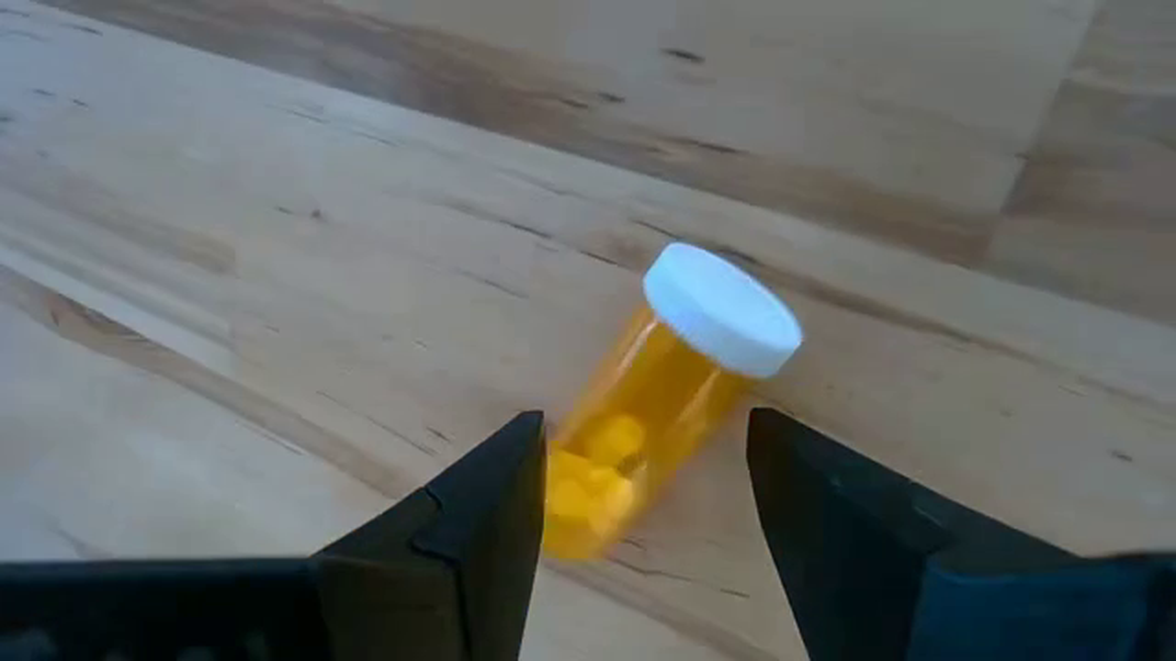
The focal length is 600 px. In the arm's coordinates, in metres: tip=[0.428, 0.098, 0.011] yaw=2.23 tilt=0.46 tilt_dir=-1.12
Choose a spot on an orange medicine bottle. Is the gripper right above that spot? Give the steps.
Orange medicine bottle: at (647, 421)
Where the gripper would land: (662, 428)
Error right in the image ≈ -0.002 m
Error up in the image ≈ 0.000 m
Image right, in the arm's axes = (cos(yaw), sin(yaw)) = (cos(2.23), sin(2.23)) = (-0.612, 0.790)
Image up, in the arm's axes = (-sin(yaw), cos(yaw)) = (-0.790, -0.612)
Move = error right × image right + error up × image up = -0.002 × (-0.612, 0.790) + 0.000 × (-0.790, -0.612) = (0.001, -0.002) m
Target = tip + move = (0.428, 0.098) + (0.001, -0.002) = (0.429, 0.096) m
Distance to move = √(0.001² + (-0.002)²) = 0.002 m
Lined up (within 0.02 m)? 0.002 < 0.02, so yes
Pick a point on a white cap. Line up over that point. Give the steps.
White cap: at (723, 307)
Where the gripper would land: (662, 428)
Error right in the image ≈ 0.013 m
Error up in the image ≈ 0.027 m
Image right, in the arm's axes = (cos(yaw), sin(yaw)) = (cos(2.23), sin(2.23)) = (-0.612, 0.790)
Image up, in the arm's axes = (-sin(yaw), cos(yaw)) = (-0.790, -0.612)
Move = error right × image right + error up × image up = 0.013 × (-0.612, 0.790) + 0.027 × (-0.790, -0.612) = (-0.029, -0.006) m
Target = tip + move = (0.428, 0.098) + (-0.029, -0.006) = (0.399, 0.092) m
Distance to move = √((-0.029)² + (-0.006)²) = 0.030 m
Lined up to begin with (within 0.02 m)? 0.030 ≥ 0.02, so no
